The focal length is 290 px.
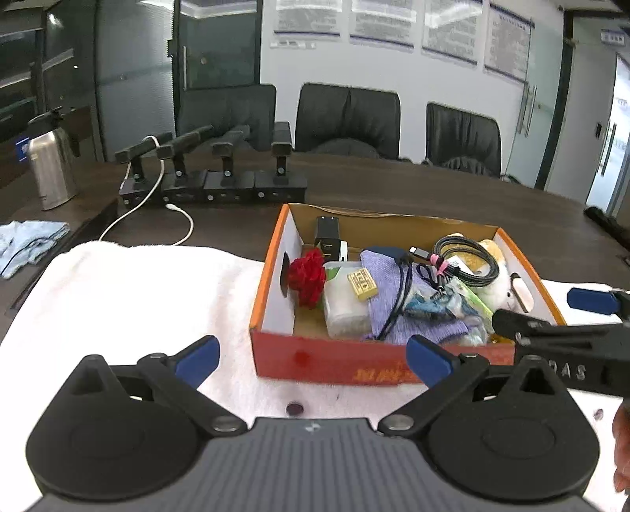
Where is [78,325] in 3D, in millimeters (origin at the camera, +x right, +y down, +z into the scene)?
(-288, 73, 270)

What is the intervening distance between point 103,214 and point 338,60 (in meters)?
2.57

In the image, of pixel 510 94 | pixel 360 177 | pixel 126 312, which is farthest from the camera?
pixel 510 94

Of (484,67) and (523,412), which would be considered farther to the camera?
(484,67)

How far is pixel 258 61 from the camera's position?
224.2 centimetres

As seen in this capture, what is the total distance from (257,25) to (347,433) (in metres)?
3.03

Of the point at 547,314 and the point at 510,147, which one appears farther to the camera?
the point at 510,147

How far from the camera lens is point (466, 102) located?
2291 mm

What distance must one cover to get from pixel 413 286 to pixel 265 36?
110.95 inches

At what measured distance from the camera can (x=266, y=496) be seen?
0.04 metres

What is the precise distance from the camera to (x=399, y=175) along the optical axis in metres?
0.74

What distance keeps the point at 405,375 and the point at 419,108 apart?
9.322 ft

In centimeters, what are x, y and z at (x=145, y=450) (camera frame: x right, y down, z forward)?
(-3.4, 3.7, 4.3)

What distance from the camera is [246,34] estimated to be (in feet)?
6.79

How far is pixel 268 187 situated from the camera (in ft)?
1.75

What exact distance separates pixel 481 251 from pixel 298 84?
8.635ft

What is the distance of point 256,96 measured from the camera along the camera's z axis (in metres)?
1.21

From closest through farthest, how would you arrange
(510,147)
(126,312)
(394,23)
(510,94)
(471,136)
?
(126,312)
(471,136)
(394,23)
(510,94)
(510,147)

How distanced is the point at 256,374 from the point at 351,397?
3.47 inches

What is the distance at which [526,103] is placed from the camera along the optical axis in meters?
2.13

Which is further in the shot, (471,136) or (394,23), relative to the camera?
(394,23)

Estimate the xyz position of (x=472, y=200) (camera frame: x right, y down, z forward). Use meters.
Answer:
(0.402, -0.165, 0.658)

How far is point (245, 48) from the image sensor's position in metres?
2.15
